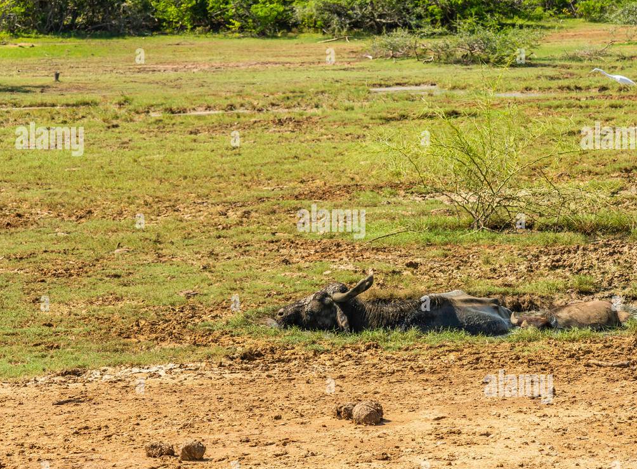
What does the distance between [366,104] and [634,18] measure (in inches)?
566

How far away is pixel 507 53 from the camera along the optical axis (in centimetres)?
2541

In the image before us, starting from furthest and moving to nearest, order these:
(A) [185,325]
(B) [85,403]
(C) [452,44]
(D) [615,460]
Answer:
(C) [452,44] > (A) [185,325] > (B) [85,403] > (D) [615,460]

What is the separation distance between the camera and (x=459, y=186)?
38.2 feet

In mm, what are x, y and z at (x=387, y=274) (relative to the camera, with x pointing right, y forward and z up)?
(649, 9769, -377)

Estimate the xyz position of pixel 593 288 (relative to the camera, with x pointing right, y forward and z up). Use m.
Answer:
(2.47, 9.27, -0.48)

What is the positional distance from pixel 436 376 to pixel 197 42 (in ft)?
93.9

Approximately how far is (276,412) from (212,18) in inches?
1310

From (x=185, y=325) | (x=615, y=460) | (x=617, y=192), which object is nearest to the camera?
(x=615, y=460)

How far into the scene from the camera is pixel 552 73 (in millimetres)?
23906

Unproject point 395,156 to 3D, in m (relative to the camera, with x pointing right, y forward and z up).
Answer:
(0.87, 11.65, 0.88)

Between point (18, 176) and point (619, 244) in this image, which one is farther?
point (18, 176)

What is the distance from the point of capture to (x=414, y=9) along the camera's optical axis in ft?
105

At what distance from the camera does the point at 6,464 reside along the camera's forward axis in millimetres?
5646

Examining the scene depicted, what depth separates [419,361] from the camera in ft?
25.1

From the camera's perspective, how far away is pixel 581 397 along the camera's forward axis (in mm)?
6686

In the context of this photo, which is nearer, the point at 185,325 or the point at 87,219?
the point at 185,325

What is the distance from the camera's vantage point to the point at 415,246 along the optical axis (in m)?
10.7

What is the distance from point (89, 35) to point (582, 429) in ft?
108

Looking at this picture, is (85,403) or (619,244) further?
(619,244)

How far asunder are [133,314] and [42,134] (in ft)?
31.3

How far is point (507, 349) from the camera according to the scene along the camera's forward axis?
788cm

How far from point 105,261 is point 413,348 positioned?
3.80 meters
